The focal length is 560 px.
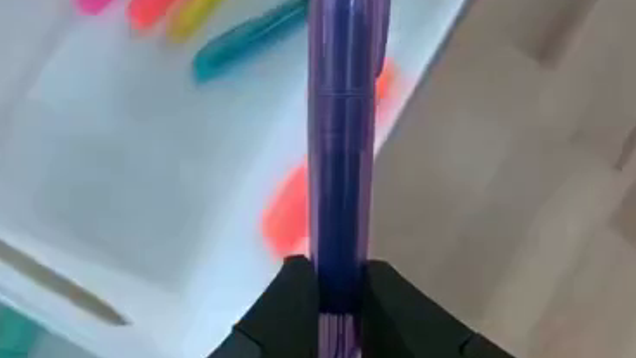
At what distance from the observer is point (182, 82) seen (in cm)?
21.5

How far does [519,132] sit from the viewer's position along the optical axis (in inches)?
9.02

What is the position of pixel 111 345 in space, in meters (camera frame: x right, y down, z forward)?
(-0.050, 0.040, 0.131)

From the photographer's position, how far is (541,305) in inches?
8.77

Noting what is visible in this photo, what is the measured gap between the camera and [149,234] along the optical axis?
208mm

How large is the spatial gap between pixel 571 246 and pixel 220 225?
13.9 centimetres

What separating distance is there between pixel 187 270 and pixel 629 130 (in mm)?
185

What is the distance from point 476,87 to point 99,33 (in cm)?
15.0

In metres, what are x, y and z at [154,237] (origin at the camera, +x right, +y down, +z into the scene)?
(-0.062, 0.022, 0.208)

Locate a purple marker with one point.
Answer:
[346,102]

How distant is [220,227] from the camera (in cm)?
21.2

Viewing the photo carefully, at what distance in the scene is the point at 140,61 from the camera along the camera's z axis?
0.703ft

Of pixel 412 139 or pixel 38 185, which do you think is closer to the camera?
pixel 38 185

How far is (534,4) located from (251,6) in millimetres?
116

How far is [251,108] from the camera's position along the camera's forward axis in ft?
0.710

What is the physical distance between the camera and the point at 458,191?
225 mm

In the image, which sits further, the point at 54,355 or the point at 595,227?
the point at 595,227
